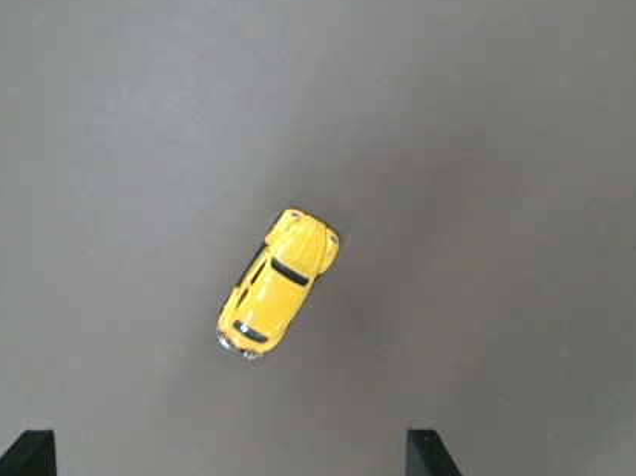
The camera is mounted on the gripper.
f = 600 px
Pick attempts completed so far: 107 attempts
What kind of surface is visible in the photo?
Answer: A plain, smooth grey surface
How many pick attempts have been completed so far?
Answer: 107 attempts
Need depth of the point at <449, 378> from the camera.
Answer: roughly 45.8 cm
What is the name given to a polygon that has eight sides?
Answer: A polygon with eight sides is called an octagon.
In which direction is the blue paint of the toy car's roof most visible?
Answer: The toy car's roof is yellow, not blue.
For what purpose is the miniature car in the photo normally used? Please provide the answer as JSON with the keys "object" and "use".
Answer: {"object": "miniature car", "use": "play or display"}
